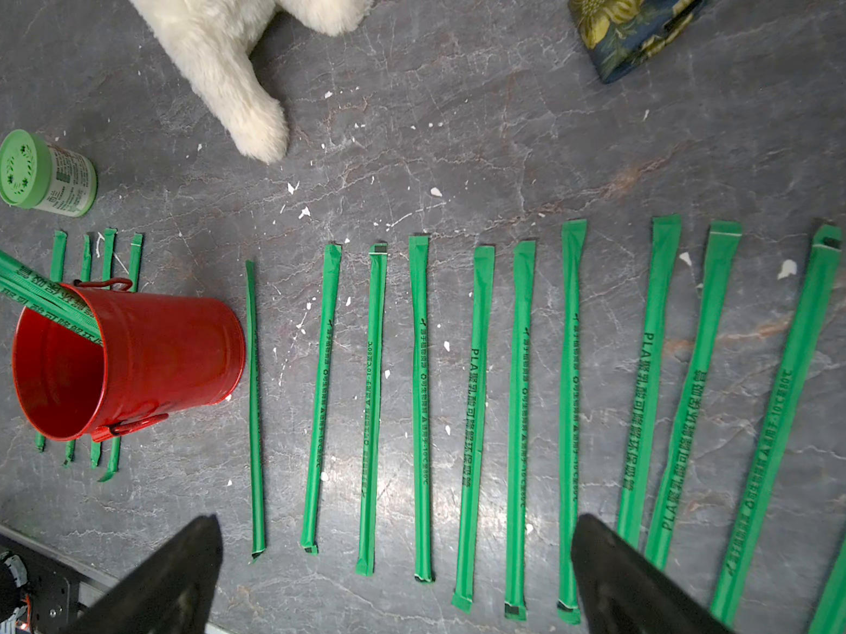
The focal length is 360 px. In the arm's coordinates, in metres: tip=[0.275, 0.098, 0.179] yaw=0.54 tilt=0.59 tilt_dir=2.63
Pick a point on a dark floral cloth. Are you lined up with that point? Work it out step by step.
Dark floral cloth: pixel (624, 28)
Where the gripper would land: (480, 413)
Error right in the image ≈ 0.085 m
Error up in the image ≈ 0.216 m
Image right, in the arm's axes = (cos(yaw), sin(yaw)) = (cos(0.54), sin(0.54)) = (0.858, 0.514)
Image up, in the arm's axes = (-sin(yaw), cos(yaw)) = (-0.514, 0.858)
Move = error right · image right + error up · image up = 0.085 · (0.858, 0.514) + 0.216 · (-0.514, 0.858) = (-0.038, 0.229) m
New position = tip + move = (0.275, 0.098) + (-0.038, 0.229) = (0.237, 0.327) m
Length of the move = √((-0.038)² + 0.229²) = 0.232 m
Lined up (within 0.02 m)? 0.232 ≥ 0.02, so no
